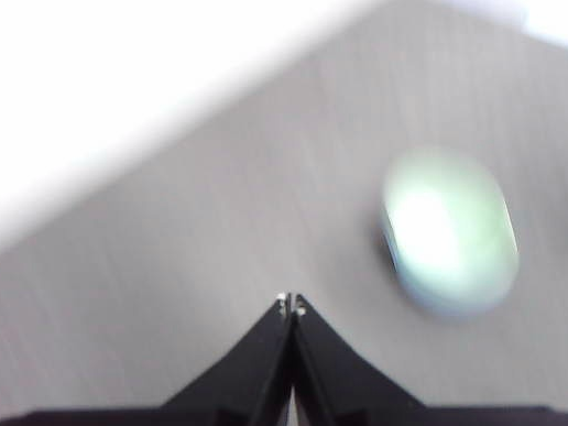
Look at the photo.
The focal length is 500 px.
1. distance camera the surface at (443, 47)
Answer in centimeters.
The camera is 95 centimeters from the surface at (443, 47).
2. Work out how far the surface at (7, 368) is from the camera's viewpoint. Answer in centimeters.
Roughly 62 centimeters.
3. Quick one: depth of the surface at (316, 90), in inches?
Approximately 36 inches.
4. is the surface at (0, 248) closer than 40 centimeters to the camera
no
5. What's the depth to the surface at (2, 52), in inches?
Estimated at 26 inches.
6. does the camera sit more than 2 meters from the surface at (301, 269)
no
